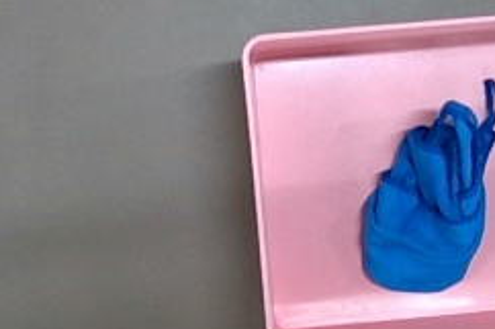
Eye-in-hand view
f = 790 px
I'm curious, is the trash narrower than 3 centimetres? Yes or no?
no
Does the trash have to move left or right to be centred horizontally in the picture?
left
